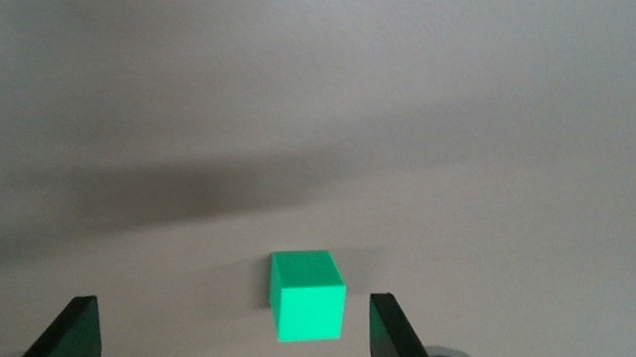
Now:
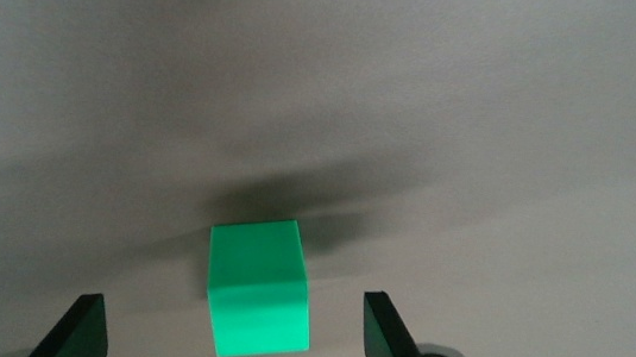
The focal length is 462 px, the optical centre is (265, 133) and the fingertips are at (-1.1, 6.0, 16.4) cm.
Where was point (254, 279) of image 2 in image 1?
[309, 282]
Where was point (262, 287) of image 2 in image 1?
[314, 287]
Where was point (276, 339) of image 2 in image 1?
[319, 326]
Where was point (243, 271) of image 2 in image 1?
[299, 278]
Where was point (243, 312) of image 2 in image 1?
[300, 305]
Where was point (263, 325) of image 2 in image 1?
[312, 315]
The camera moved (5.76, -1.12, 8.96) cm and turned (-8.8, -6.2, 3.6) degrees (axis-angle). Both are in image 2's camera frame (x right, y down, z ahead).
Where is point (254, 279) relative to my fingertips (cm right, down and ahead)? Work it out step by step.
Match in image 1: (309, 282)
Lens distortion: small
Without the rotation = (309, 282) rotated by (8.8, 6.2, -3.6) degrees = (365, 204)
Disparity in x = 365 - 254 = 111 px
Pixels from centre = 365 - 265 = 100 px
Depth = (focal length * move right - pixels from centre * move ahead) / disparity = (462 * 5.76 - 100 * 8.96) / 111 = (2661.12 - 896) / 111 = 1765.12 / 111 = 15.9 cm
Right of the camera = (x - centre x) * depth / focal length = (254 - 265) * 15.9 / 462 = -0.4 cm
Down from the camera = (y - centre y) * depth / focal length = (279 - 133) * 15.9 / 462 = 5.0 cm
Offset = (right, down, depth) - fingertips = (-0.4, 5.0, 15.9) - (-1.1, 6.0, 16.4) = (0.7, -1.0, -0.5) cm
Between the fingers? maybe
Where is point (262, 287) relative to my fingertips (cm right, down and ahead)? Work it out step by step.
Match in image 1: (314, 287)
Lens distortion: small
Without the rotation = (314, 287) rotated by (8.8, 6.2, -3.6) degrees = (370, 209)
Disparity in x = 370 - 262 = 108 px
Pixels from centre = 370 - 265 = 105 px
Depth = (focal length * move right - pixels from centre * move ahead) / disparity = (462 * 5.76 - 105 * 8.96) / 108 = (2661.12 - 940.8) / 108 = 1720.32 / 108 = 15.9 cm
Right of the camera = (x - centre x) * depth / focal length = (262 - 265) * 15.9 / 462 = -0.1 cm
Down from the camera = (y - centre y) * depth / focal length = (287 - 133) * 15.9 / 462 = 5.3 cm
Offset = (right, down, depth) - fingertips = (-0.1, 5.3, 15.9) - (-1.1, 6.0, 16.4) = (1.0, -0.7, -0.5) cm
Between the fingers? yes
